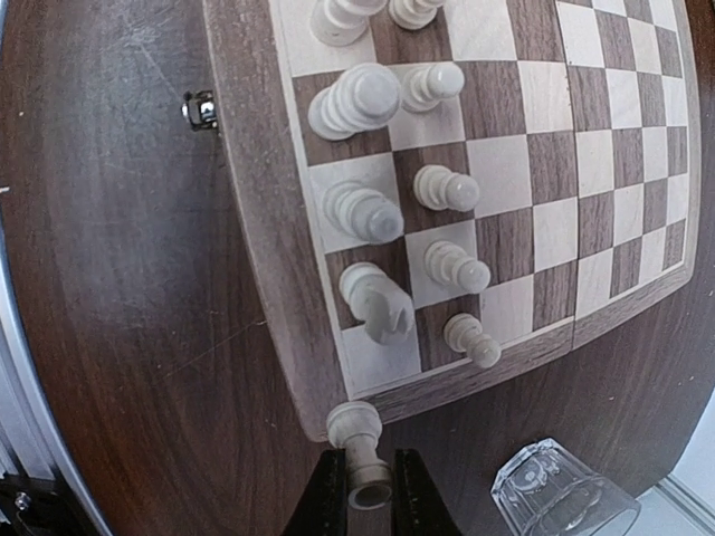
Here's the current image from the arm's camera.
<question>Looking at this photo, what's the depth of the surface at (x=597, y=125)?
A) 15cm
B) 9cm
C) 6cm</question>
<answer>A</answer>
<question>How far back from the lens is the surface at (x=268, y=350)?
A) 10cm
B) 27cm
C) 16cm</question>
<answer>C</answer>
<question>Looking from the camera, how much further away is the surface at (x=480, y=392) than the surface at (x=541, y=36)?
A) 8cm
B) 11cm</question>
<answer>A</answer>
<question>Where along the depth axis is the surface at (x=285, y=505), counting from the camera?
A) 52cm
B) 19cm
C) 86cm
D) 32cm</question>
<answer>B</answer>
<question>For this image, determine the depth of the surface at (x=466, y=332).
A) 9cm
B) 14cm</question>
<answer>B</answer>
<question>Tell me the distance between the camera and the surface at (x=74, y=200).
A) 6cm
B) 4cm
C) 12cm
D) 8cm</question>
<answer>C</answer>
